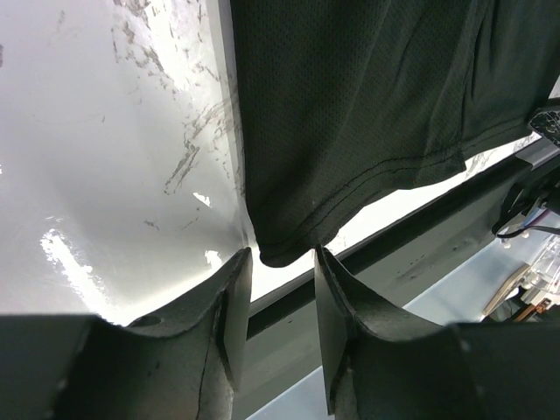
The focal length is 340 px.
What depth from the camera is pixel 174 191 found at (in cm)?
11.4

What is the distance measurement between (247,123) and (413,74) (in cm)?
7.7

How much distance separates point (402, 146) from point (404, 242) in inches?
4.64

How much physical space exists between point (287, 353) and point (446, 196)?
174mm

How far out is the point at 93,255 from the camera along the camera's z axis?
0.110 metres

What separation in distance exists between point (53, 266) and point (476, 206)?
1.041 ft

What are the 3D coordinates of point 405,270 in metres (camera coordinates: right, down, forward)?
(0.104, 0.051, 0.295)

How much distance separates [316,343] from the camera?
271 millimetres

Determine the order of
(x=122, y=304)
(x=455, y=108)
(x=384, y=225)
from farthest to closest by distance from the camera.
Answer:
(x=384, y=225)
(x=455, y=108)
(x=122, y=304)

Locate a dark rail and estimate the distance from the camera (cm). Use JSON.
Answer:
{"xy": [411, 232], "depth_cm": 26.3}

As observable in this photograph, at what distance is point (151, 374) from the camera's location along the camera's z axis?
49 mm

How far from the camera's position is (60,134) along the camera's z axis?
0.084 meters

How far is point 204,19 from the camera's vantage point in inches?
3.46

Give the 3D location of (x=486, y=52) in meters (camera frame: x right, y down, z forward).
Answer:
(0.097, -0.077, 0.163)

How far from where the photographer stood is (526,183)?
0.335 metres

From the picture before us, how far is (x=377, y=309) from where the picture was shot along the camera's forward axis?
0.270ft

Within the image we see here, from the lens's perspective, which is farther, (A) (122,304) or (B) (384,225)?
(B) (384,225)

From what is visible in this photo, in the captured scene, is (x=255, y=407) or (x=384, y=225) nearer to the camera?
(x=384, y=225)
